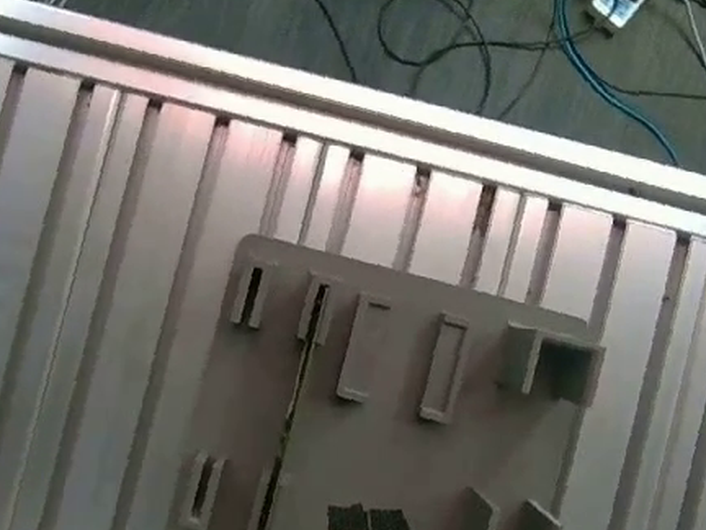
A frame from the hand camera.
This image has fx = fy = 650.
From the camera's point of view, which is nearer: the spot at 411,414 or the spot at 425,69? Tell me briefly.
Answer:
The spot at 411,414 is nearer.
Is it more than 14 cm from the camera to the slatted table located at 17,291?
Answer:
Yep
Let me know the depth of the spot at 443,203. (Unit: centimeters) Round it. Tell me briefly.
Answer:
About 38 cm from the camera.
Find the depth of the spot at 644,251. (Unit: centimeters) Round it. Tell me briefly.
Answer:
Around 39 cm.
Where along the depth axis is the spot at 121,385, counting from the camera in centimeters? Round it. Tell me briefly.
Answer:
Depth: 36 cm.
How far away does the spot at 612,251 sit from the point where this was shot in centimeters? Round it. Tell me briefly.
Answer:
Depth: 39 cm.
